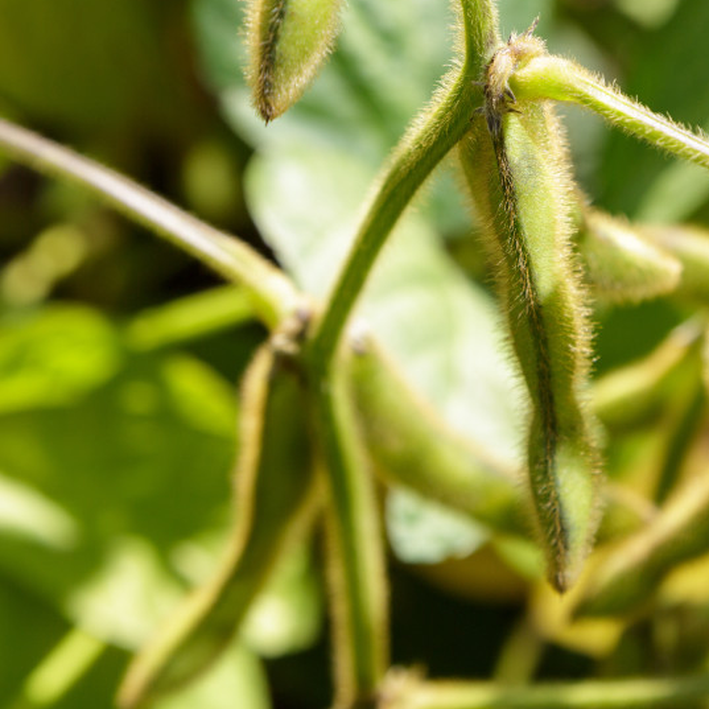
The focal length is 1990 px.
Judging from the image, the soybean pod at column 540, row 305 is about 4.6 centimetres long.
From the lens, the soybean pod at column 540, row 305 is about 16.9 centimetres away.
